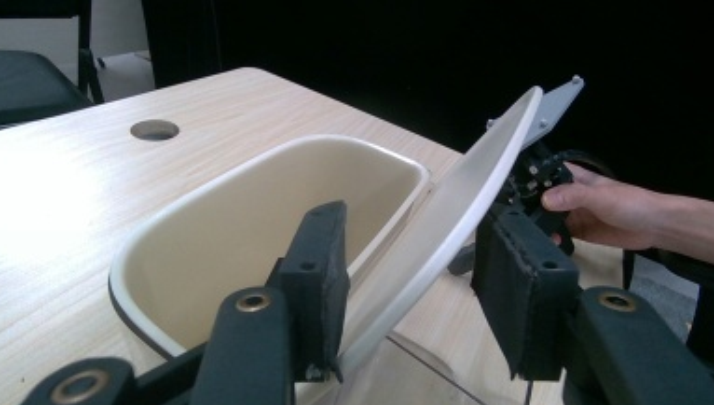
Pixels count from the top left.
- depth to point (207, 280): 19.2 cm
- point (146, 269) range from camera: 15.5 cm
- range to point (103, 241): 32.8 cm
